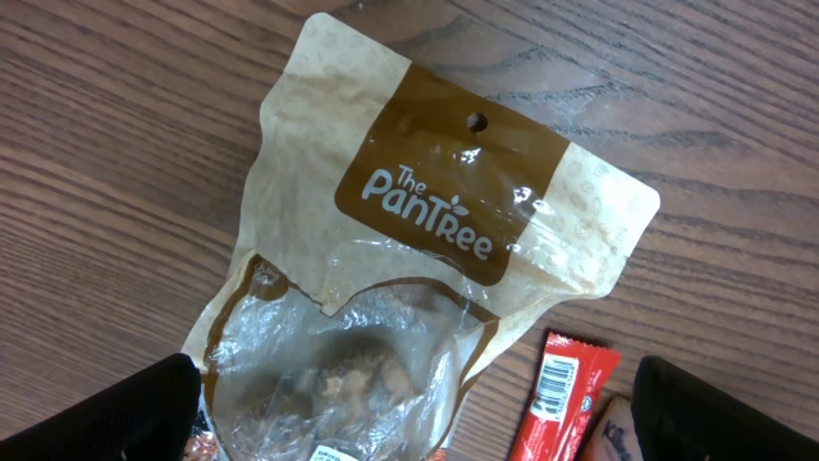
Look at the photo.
Is the tan PanTree snack bag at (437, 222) on the gripper's right or left side?
A) left
B) right
-> B)
Find the left/right offset of the printed barcode at (558, 369) relative to the tips of the gripper.
A) right 2.7 inches
B) left 2.7 inches
-> A)
Where does the tan PanTree snack bag lie vertically with respect to the gripper's line of approach, according to the wrist camera?
-> up 0.3 inches
